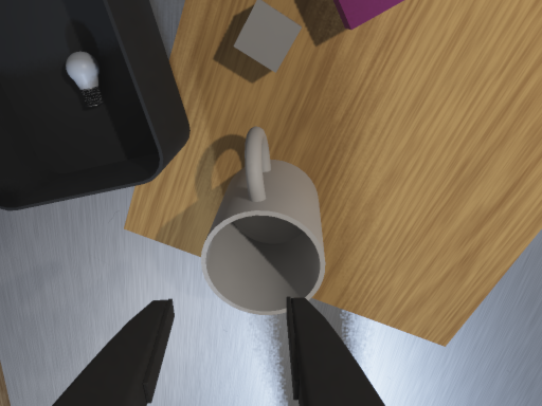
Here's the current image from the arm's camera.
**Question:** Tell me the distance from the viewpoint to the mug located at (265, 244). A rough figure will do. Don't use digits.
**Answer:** three hundred twenty-five millimetres

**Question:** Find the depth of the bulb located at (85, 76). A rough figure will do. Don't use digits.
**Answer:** two hundred sixty-two millimetres

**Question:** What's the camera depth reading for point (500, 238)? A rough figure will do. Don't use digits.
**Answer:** three hundred seventeen millimetres

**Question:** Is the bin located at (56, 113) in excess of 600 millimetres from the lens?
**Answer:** no

